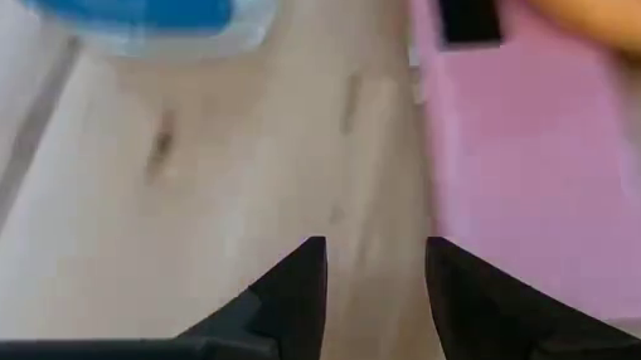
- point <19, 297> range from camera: 13.8 cm
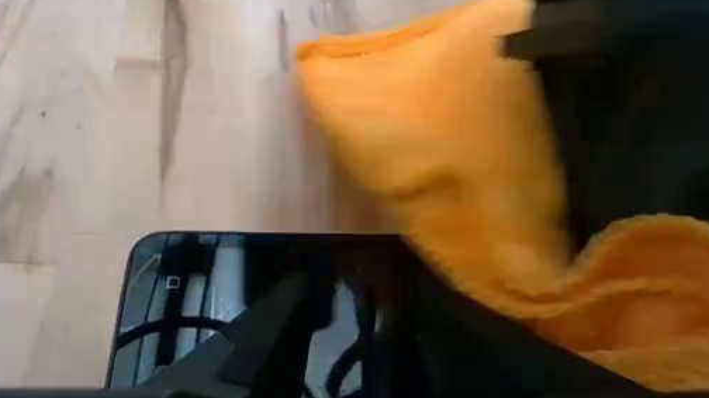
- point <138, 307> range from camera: 11.1 cm
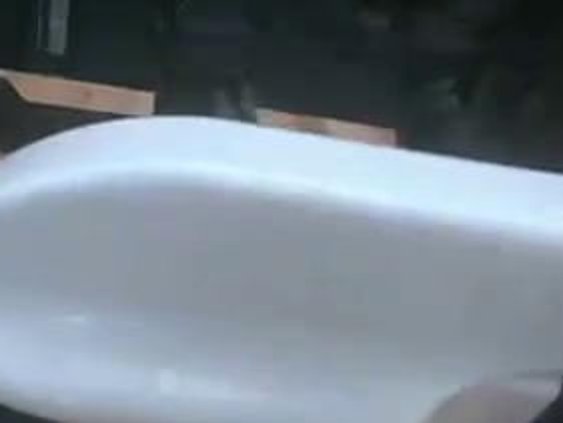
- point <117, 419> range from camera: 6.4 cm
